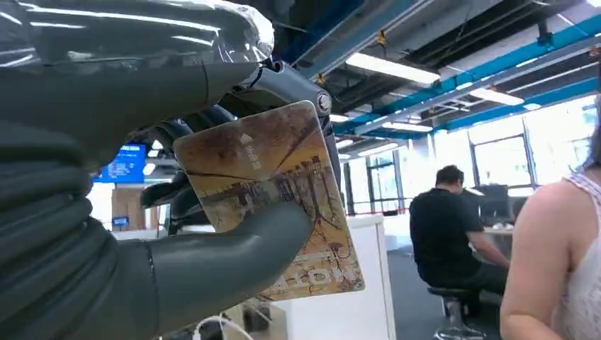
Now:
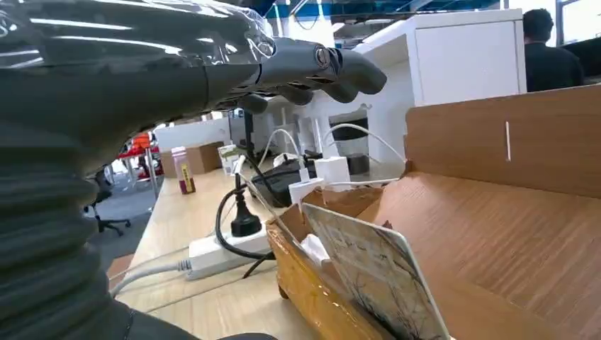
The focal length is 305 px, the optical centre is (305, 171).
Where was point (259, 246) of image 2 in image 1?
out of view
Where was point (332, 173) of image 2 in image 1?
out of view
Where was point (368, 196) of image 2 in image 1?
out of view
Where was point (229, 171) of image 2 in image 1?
hidden
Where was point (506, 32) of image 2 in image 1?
[369, 235]
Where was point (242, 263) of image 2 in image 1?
out of view
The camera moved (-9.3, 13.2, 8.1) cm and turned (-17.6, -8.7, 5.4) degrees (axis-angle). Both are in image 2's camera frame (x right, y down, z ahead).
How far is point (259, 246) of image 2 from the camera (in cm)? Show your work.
Match in image 1: out of view, so can't triangulate
Estimated depth ≈ 33.6 cm
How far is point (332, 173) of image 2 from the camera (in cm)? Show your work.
Match in image 1: out of view, so can't triangulate
Estimated depth ≈ 39.3 cm
